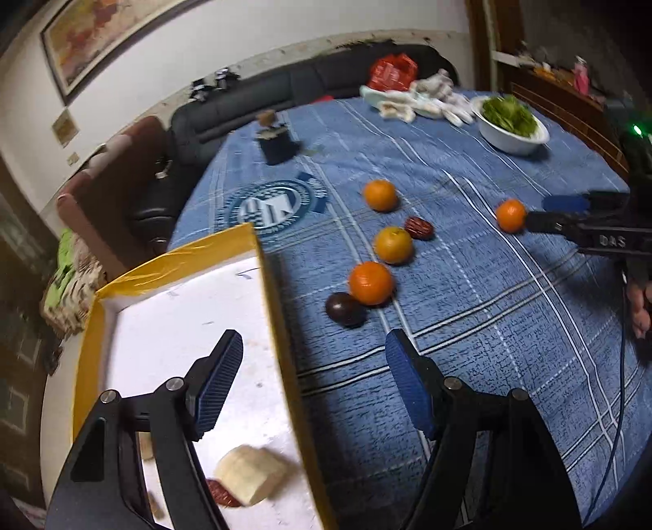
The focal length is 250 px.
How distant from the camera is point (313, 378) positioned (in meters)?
0.173

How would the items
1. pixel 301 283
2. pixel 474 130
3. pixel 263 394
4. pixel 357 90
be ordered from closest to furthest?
pixel 263 394, pixel 301 283, pixel 474 130, pixel 357 90

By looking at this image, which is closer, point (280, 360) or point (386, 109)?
point (280, 360)

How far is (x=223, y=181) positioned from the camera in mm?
398

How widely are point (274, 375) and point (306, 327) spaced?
0.048m

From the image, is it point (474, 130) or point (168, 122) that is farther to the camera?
point (168, 122)

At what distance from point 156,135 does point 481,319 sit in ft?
6.195

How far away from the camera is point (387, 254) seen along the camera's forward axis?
0.679 feet

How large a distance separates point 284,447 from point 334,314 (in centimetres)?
10.4

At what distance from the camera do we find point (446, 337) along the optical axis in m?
0.166

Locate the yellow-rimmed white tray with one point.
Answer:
(277,310)

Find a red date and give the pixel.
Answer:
(220,493)

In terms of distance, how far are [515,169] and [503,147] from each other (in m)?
0.049

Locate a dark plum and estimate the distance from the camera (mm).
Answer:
[344,309], 180 mm

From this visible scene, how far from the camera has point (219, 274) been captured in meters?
0.256

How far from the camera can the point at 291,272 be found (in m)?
0.244

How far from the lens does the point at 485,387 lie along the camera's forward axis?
13.2cm

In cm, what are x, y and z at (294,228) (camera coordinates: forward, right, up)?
(28.6, -2.1, 4.6)

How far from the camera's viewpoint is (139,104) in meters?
1.199

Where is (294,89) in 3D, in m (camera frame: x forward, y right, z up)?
(1.150, -0.106, 1.003)
